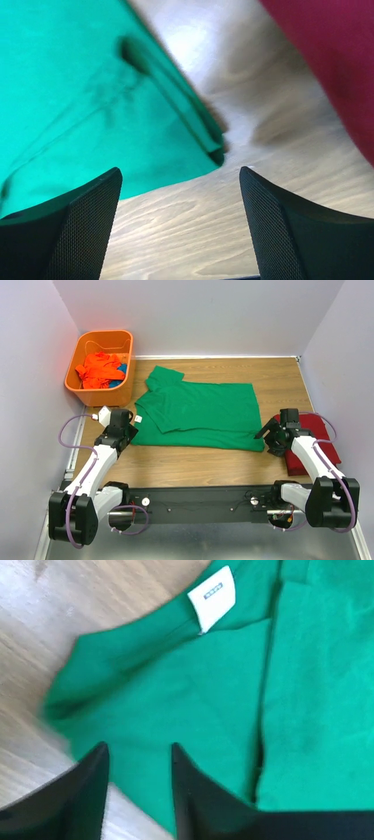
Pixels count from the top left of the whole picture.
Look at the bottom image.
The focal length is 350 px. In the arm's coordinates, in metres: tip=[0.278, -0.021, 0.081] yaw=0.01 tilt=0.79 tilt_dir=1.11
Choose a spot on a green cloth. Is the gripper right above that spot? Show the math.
Green cloth: pixel (329, 667)
Where the gripper would land: (97, 722)
Error right in the image ≈ 0.183 m
Error up in the image ≈ 0.025 m
Image right, in the arm's axes = (cos(yaw), sin(yaw)) = (cos(0.01), sin(0.01)) = (1.000, 0.010)
Image up, in the arm's axes = (-sin(yaw), cos(yaw)) = (-0.010, 1.000)
Move = error right × image right + error up × image up = 0.183 × (1.000, 0.010) + 0.025 × (-0.010, 1.000) = (0.183, 0.027) m
Target = tip + move = (0.278, -0.021) + (0.183, 0.027) = (0.461, 0.006) m
Distance to move = √(0.183² + 0.027²) = 0.185 m
Lined up (within 0.02 m)? 0.185 ≥ 0.02, so no
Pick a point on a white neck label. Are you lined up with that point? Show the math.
White neck label: pixel (211, 597)
Where the gripper would land: (97, 722)
Error right in the image ≈ 0.069 m
Error up in the image ≈ 0.071 m
Image right, in the arm's axes = (cos(yaw), sin(yaw)) = (cos(0.01), sin(0.01)) = (1.000, 0.010)
Image up, in the arm's axes = (-sin(yaw), cos(yaw)) = (-0.010, 1.000)
Move = error right × image right + error up × image up = 0.069 × (1.000, 0.010) + 0.071 × (-0.010, 1.000) = (0.068, 0.072) m
Target = tip + move = (0.278, -0.021) + (0.068, 0.072) = (0.346, 0.051) m
Distance to move = √(0.068² + 0.072²) = 0.099 m
Lined up (within 0.02 m)? 0.099 ≥ 0.02, so no
